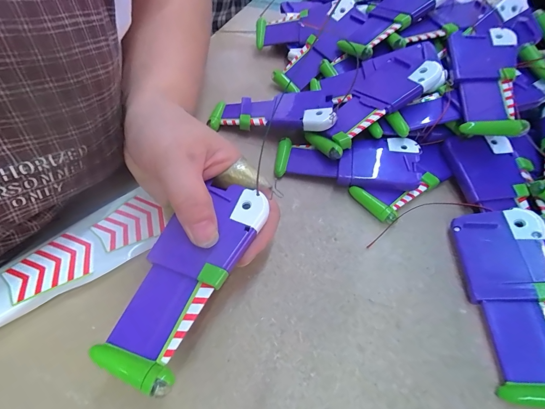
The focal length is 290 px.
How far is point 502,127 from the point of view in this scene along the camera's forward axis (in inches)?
8.43

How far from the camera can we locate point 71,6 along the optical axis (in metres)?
0.14

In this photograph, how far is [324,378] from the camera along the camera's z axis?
162mm

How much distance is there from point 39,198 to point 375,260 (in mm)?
216

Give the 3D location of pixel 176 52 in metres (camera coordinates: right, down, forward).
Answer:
(-0.082, -0.130, 0.245)

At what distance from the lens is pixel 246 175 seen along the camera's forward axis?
184 mm

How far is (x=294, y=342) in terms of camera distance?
173 mm

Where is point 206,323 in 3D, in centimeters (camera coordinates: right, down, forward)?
(-4.1, 7.4, 17.6)

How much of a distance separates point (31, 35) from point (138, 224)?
0.12 meters

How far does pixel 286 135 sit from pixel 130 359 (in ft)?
0.68

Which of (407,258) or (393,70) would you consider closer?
(407,258)

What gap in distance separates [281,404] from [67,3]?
0.770ft

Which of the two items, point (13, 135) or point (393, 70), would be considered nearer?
point (13, 135)

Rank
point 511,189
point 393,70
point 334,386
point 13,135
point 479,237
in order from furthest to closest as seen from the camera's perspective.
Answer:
point 393,70, point 511,189, point 479,237, point 334,386, point 13,135

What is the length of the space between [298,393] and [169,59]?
0.841ft

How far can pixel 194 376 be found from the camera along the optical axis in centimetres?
15.9

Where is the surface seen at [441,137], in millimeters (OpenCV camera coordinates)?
(150, -59, 257)

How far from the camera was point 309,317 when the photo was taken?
182 millimetres

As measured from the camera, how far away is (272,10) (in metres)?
0.46

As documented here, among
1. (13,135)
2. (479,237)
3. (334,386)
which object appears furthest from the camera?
(479,237)

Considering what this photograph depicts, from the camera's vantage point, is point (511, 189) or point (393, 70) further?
point (393, 70)

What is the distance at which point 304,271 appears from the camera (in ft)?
0.66

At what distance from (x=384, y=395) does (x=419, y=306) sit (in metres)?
0.06
